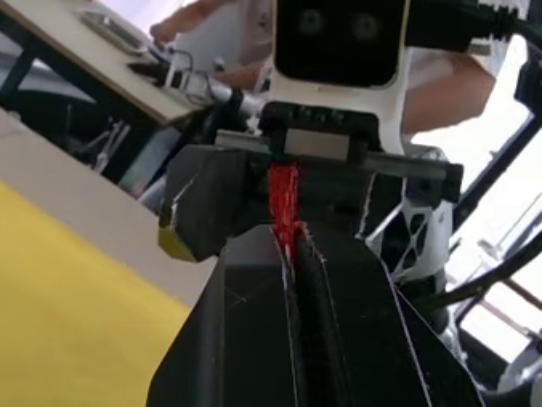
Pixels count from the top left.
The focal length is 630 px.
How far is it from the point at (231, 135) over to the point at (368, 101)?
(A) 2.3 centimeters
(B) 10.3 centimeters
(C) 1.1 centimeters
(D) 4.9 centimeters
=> (D)
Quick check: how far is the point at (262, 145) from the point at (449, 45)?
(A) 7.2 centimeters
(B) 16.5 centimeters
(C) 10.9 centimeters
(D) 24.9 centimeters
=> (A)
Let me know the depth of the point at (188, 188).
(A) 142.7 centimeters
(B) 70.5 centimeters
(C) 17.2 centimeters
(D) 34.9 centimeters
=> (C)
